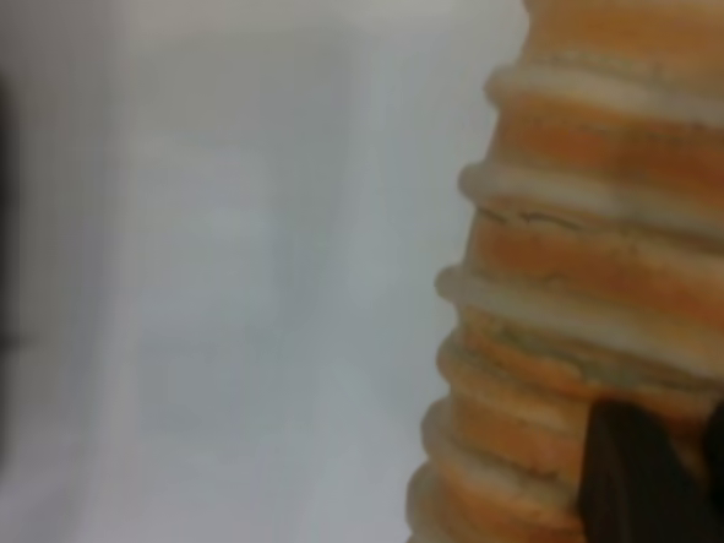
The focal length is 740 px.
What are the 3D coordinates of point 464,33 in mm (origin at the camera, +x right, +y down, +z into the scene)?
(25, -58, 183)

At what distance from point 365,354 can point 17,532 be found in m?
0.139

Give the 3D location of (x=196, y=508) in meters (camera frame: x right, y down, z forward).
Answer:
(-0.049, 0.071, 0.224)

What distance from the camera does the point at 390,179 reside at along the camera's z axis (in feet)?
0.634

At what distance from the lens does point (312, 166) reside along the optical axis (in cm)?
20.0

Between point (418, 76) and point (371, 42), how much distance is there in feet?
0.050

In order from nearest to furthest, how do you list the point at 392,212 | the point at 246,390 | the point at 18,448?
the point at 392,212
the point at 246,390
the point at 18,448

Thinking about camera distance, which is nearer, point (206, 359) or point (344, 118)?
point (344, 118)

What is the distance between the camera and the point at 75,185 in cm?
22.6

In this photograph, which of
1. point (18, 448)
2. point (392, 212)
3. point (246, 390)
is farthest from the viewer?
point (18, 448)

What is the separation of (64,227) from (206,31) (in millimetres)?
75

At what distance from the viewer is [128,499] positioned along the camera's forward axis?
23.2 centimetres

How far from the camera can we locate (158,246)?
0.718 feet

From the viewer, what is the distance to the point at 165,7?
0.209m

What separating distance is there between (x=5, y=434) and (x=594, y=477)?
201 millimetres

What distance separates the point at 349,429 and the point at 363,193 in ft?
0.213

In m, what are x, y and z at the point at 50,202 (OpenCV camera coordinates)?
(-0.095, -0.021, 0.230)

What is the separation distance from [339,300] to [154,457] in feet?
0.258

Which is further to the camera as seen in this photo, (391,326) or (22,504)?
(22,504)

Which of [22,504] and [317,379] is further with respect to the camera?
[22,504]

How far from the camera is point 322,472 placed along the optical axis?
20.9 cm

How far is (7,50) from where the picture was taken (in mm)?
228

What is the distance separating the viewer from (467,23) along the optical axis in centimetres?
18.2
